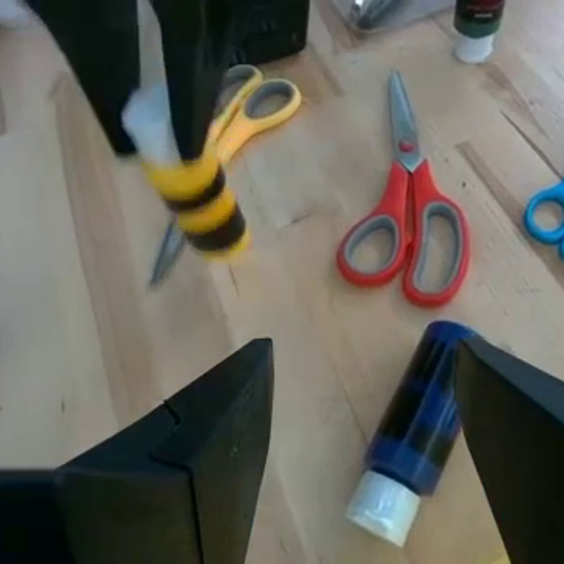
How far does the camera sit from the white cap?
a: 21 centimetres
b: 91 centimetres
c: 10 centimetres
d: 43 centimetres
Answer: a
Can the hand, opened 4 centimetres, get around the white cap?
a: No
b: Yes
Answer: b
